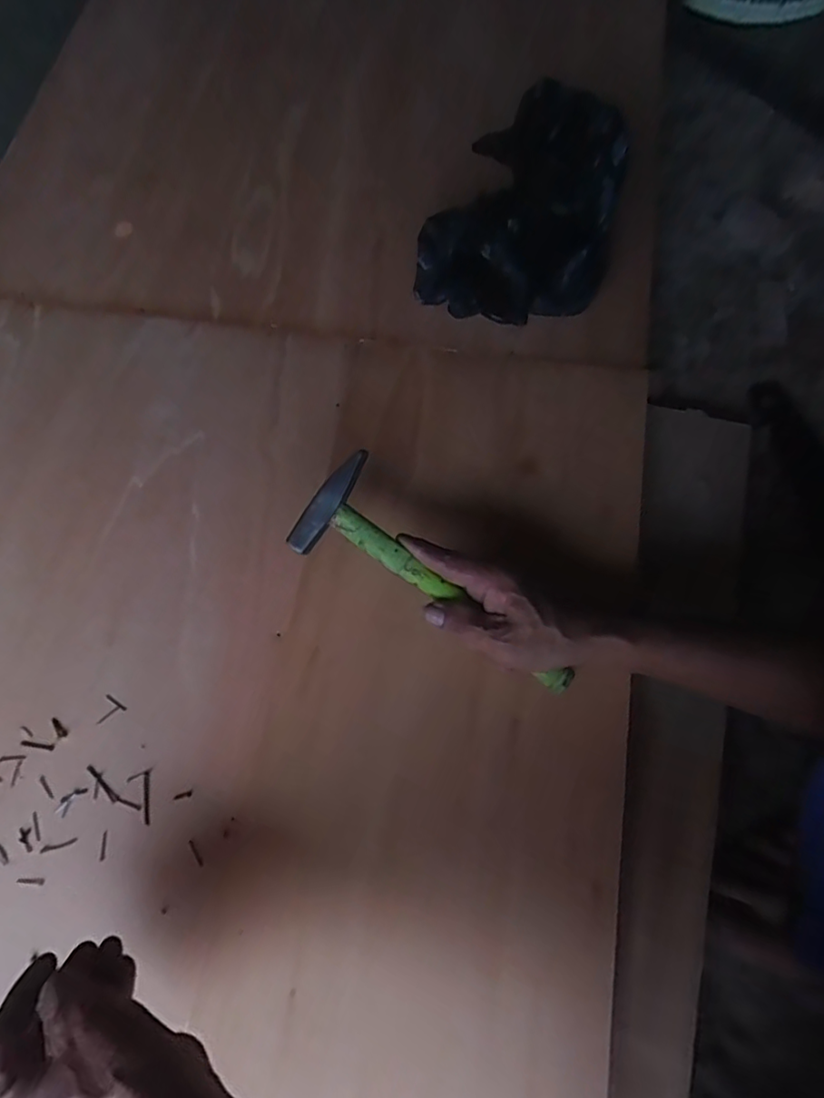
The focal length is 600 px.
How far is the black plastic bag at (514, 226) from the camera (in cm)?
50.5
